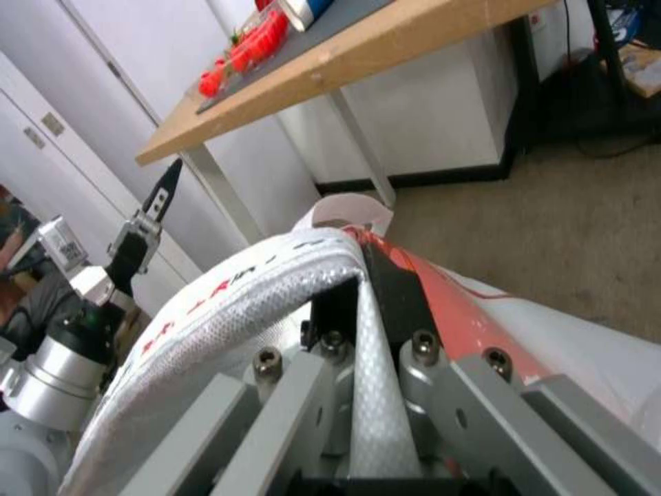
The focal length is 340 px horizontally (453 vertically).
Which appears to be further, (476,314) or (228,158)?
(228,158)

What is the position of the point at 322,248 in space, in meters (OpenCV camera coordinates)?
(-0.003, 0.000, 0.116)

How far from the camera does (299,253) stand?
116 mm

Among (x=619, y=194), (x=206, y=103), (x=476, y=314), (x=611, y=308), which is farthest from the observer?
(x=619, y=194)

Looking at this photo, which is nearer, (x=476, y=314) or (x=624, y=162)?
(x=476, y=314)

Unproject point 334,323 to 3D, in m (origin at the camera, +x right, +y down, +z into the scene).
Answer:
(0.001, 0.018, 0.112)

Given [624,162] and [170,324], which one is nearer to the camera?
[170,324]

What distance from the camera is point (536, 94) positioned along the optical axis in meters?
1.004

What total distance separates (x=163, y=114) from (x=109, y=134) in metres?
0.183

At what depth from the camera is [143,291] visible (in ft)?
3.828

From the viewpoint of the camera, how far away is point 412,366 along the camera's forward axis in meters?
0.094

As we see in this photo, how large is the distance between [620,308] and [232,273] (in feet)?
2.940

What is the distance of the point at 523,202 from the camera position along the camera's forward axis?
1.011 meters

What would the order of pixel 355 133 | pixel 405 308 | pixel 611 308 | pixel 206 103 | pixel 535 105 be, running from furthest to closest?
1. pixel 355 133
2. pixel 535 105
3. pixel 611 308
4. pixel 206 103
5. pixel 405 308

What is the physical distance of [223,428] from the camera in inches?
2.87

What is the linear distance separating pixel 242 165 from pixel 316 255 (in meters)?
1.399

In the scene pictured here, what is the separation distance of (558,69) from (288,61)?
1052 mm

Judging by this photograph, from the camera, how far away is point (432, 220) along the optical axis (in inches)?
47.03

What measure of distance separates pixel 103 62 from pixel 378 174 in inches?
38.92

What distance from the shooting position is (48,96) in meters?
1.024

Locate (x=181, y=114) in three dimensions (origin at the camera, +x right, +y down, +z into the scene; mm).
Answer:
(-313, -214, 700)

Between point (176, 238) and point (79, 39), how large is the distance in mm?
567

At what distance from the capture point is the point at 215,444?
0.230ft
